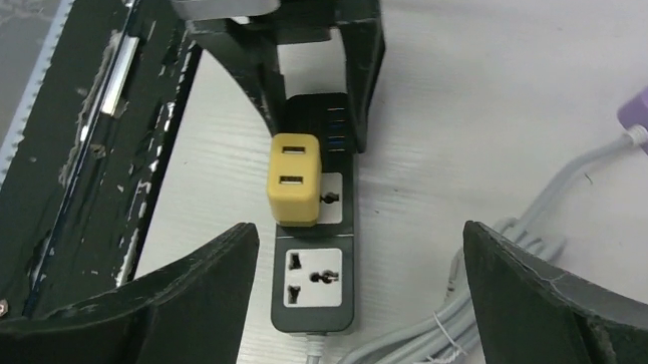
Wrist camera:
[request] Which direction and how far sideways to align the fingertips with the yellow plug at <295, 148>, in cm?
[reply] 3.5 left
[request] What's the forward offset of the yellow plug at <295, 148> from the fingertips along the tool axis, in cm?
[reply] 8.3
